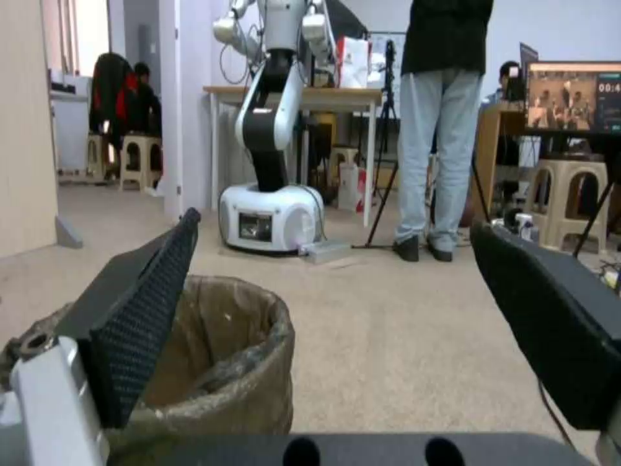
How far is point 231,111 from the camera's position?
2676mm

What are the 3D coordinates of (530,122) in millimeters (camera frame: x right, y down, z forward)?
(1243, -475, 1779)

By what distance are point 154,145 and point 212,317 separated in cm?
295.1

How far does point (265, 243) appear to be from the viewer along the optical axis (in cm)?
146.8

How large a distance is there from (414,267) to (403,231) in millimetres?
160

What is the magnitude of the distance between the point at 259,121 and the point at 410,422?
1.10m

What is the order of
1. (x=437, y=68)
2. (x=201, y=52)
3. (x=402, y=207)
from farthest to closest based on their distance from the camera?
(x=201, y=52) → (x=402, y=207) → (x=437, y=68)

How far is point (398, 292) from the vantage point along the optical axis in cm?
118.7

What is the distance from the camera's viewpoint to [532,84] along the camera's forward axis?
69.79 inches

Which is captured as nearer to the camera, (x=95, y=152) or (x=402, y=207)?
(x=402, y=207)

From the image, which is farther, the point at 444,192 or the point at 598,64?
the point at 598,64

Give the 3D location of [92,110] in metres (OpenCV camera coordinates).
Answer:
(-2.498, -1.048, 3.545)

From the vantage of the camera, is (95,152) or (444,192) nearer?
(444,192)

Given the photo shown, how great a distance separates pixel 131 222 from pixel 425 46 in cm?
181.9

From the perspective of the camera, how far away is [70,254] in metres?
1.41

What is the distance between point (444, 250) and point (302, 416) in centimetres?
114.9

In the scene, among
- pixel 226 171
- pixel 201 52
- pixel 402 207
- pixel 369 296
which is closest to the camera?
pixel 369 296

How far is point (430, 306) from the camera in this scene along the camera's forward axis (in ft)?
3.60

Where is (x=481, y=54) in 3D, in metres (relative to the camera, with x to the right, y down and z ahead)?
(0.748, -0.593, 1.379)

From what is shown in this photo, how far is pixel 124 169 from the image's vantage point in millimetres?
2948

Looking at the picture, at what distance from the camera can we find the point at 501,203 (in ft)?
8.98

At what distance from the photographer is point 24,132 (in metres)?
1.38

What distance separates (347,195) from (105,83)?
284.2cm
